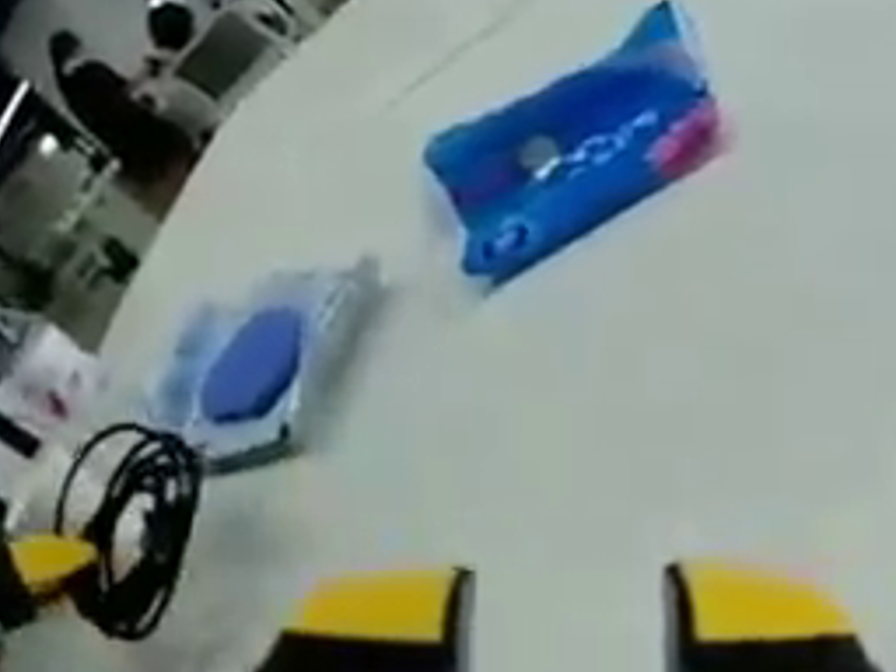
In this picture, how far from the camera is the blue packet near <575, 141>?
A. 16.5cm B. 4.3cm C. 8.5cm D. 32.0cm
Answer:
D. 32.0cm
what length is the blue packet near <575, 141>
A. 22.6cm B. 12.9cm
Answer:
B. 12.9cm
